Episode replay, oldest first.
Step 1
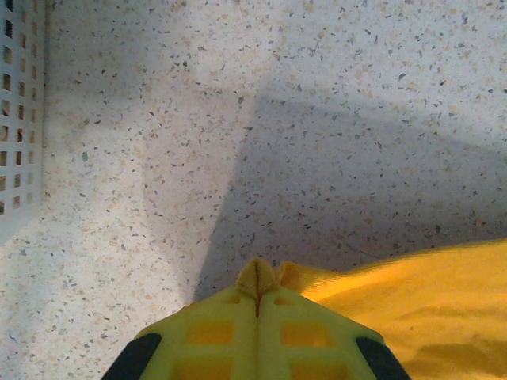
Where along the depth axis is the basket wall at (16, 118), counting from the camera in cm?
13.7 cm
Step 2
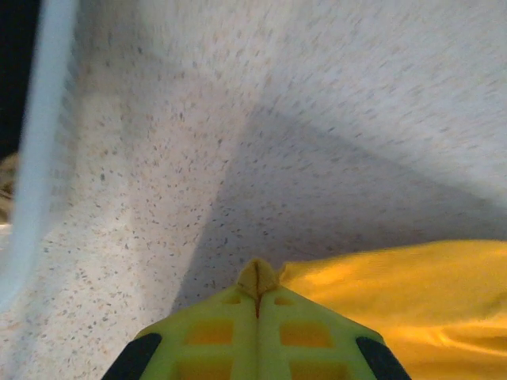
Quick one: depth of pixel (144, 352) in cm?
5.7 cm
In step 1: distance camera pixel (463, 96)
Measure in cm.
17.4 cm
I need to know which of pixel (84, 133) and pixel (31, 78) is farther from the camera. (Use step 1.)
Pixel (84, 133)
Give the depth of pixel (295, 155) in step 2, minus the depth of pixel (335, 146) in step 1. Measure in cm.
7.6 cm
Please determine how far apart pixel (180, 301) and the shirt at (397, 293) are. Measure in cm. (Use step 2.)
16.1 cm
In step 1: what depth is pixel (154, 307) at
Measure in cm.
18.5 cm
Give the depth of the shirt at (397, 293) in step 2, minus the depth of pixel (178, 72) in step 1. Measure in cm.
4.2 cm
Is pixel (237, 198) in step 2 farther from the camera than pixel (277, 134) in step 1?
Yes
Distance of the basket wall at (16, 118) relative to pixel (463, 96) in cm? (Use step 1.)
23.0 cm
